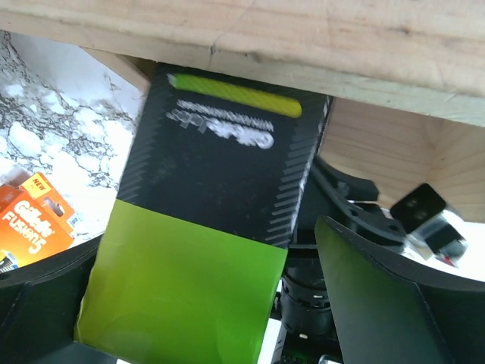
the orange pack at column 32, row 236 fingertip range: 262 mm
